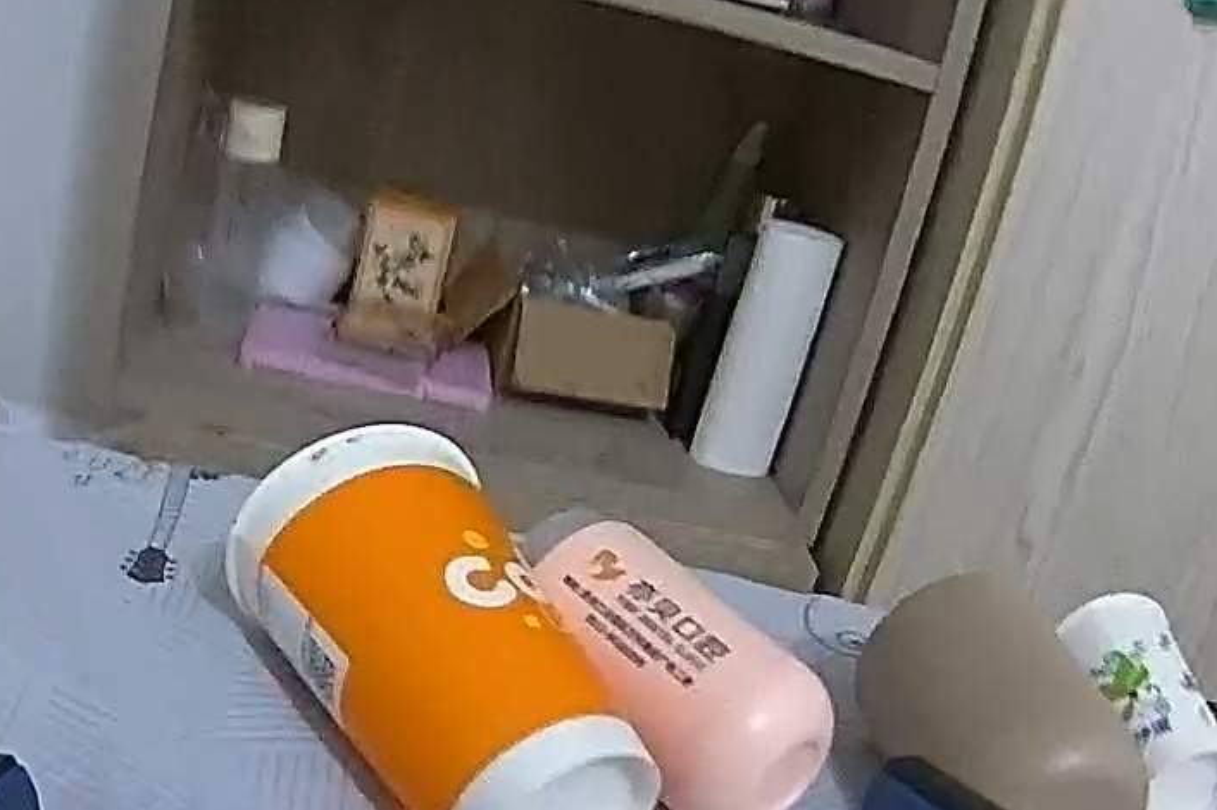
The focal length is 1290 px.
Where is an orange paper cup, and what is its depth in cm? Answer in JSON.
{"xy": [378, 566], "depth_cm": 36.7}
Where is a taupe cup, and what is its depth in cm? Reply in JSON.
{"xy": [971, 683], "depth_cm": 38.6}
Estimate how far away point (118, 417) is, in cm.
81.5
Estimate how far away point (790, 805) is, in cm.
41.0
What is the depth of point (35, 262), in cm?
113.1
